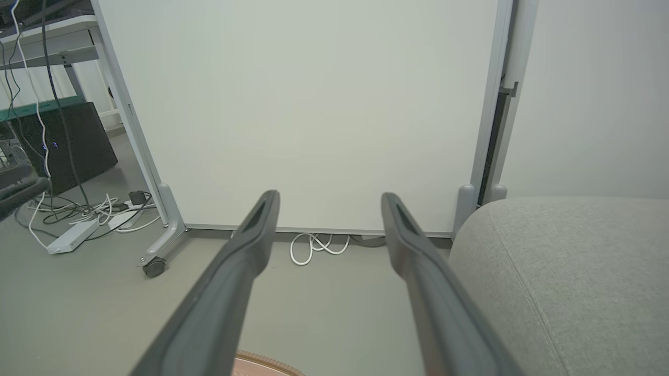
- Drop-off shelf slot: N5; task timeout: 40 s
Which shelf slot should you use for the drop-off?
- Slot N5.
- Give me the depth of the spot at pixel (x=96, y=310). [mm] A rough figure will do.
- 705 mm.
- Not the pixel distance, the real one: how far is the spot at pixel (x=96, y=310) from the spot located at (x=70, y=237) in mm? A rough figure will do.
- 514 mm.
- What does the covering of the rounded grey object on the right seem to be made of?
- It seems to be made of woven fabric.
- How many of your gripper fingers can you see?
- Two fingers.
- Which is farther out, the spot located at (x=70, y=237) or the spot at pixel (x=149, y=145)?
- The spot located at (x=70, y=237).
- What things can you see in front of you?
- White boards, cables, a desk, a dark box, a grey upholstered seat, and gripper fingers.
